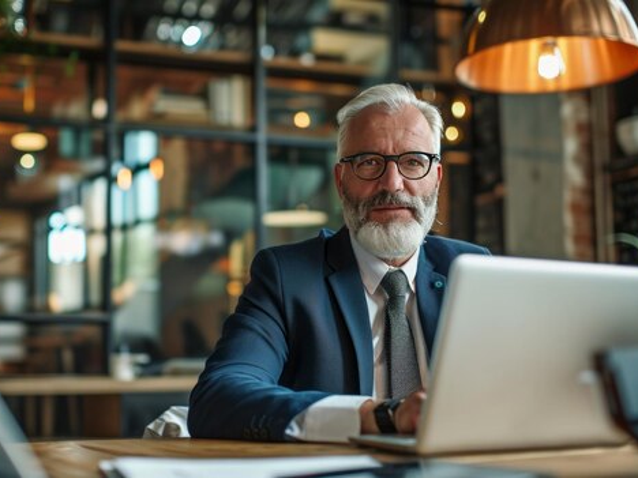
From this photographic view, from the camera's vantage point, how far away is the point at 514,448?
4.37 feet

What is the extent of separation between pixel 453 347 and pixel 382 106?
46.5 inches

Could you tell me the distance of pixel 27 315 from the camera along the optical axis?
17.9ft

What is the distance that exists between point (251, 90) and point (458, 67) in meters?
3.54

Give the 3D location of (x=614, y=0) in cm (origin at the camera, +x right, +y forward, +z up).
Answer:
(72, 244, 58)

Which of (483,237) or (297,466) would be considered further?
(483,237)

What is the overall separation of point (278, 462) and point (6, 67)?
4832 mm

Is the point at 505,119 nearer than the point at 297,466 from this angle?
No

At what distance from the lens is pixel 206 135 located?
234 inches

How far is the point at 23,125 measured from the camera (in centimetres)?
564

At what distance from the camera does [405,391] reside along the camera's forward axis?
2.08 meters

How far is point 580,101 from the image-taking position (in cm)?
587

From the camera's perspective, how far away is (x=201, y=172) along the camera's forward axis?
620 centimetres

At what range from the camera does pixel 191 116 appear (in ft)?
19.7

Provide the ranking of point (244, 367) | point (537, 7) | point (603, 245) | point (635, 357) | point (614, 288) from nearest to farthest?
point (635, 357)
point (614, 288)
point (244, 367)
point (537, 7)
point (603, 245)

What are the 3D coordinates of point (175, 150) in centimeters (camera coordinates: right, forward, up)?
(-88, 606, 54)

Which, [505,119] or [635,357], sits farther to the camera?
[505,119]

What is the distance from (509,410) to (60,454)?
670 millimetres

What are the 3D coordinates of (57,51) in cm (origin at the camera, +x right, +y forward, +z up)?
(-151, 570, 109)

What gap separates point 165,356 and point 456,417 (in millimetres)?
4867

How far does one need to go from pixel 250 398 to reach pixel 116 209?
433 cm

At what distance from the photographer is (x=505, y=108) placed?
6.24 meters

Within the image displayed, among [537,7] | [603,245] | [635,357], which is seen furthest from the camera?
[603,245]
